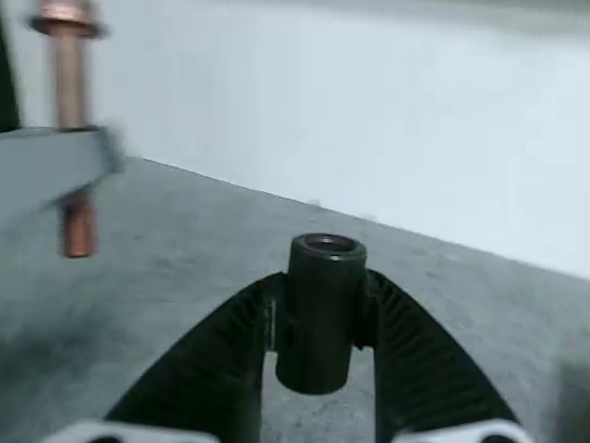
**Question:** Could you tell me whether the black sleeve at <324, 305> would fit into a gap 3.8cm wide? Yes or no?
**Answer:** yes

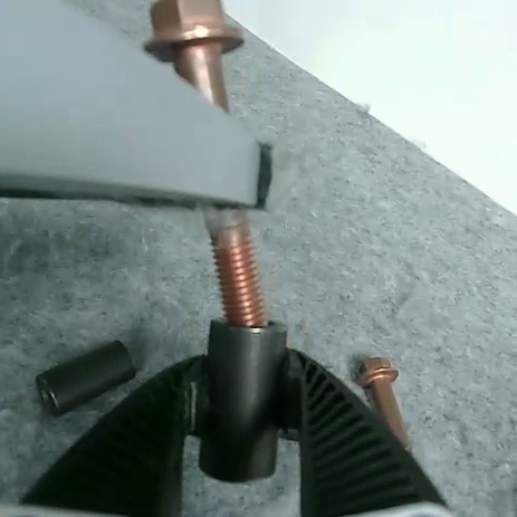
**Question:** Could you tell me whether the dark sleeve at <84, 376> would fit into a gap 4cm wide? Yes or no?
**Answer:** yes

